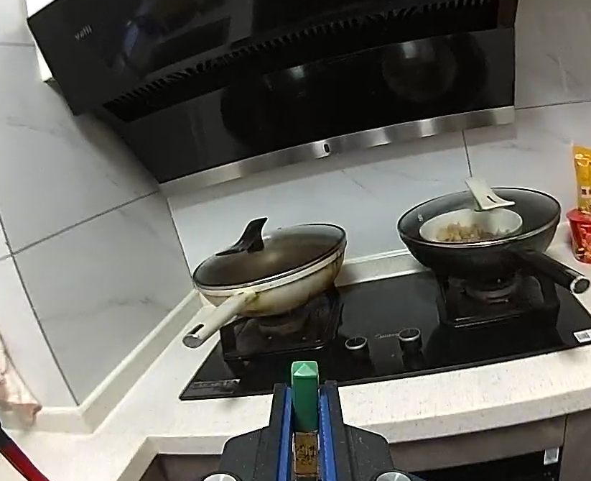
Operator: Kindly provide the distance between the spot at (178,408) and the spot at (498,321).
A: 60.2 cm B: 36.9 cm C: 160.3 cm D: 98.2 cm
Robot: A
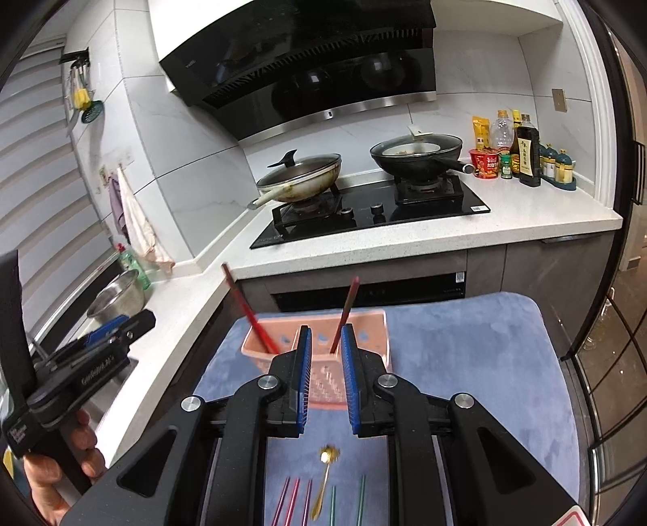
Operator: Kindly provide the distance between the spot at (481,344) and the spot at (454,218).
A: 25.5 cm B: 38.1 cm C: 84.7 cm D: 56.8 cm
Robot: B
